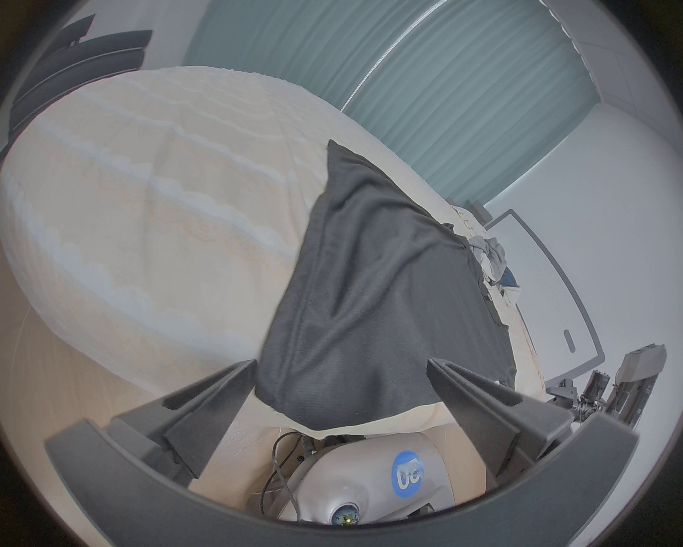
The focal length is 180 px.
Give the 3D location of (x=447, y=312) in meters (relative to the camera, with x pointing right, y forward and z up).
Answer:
(0.154, 0.240, -0.057)

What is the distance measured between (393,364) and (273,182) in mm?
194

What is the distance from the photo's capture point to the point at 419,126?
4.007 ft

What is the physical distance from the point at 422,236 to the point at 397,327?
0.214m

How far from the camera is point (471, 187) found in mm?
1579

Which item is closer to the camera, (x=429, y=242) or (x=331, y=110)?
(x=429, y=242)

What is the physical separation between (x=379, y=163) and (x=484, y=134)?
63.83 inches

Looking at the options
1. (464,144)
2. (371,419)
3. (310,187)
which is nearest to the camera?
(371,419)

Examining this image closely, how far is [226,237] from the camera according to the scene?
106 mm

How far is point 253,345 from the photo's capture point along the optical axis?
0.092 meters

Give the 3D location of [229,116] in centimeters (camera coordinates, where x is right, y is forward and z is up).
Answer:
(-15.4, 18.4, 21.9)

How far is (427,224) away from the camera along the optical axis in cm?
38.1

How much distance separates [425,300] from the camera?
21.7 centimetres

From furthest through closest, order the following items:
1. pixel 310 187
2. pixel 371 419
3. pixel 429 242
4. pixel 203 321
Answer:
pixel 429 242 → pixel 310 187 → pixel 371 419 → pixel 203 321

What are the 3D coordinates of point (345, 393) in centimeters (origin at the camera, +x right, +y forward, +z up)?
(0.4, 10.8, -7.9)

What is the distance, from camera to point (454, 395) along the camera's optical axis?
63mm

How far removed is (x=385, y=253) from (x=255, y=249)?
0.454 ft

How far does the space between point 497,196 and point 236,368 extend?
2.432m

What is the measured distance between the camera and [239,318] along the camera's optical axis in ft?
0.303

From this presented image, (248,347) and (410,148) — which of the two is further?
(410,148)

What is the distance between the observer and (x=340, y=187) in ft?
0.735

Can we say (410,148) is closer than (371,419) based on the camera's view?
No

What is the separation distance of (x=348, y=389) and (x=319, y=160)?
0.286 meters
